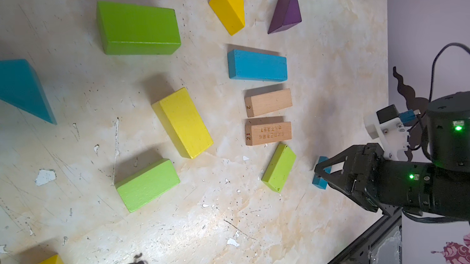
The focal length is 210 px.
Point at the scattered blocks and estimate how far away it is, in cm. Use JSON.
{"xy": [181, 122], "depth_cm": 20.0}
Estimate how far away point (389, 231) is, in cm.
58.2
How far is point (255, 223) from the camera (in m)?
0.30
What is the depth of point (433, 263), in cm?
59.8
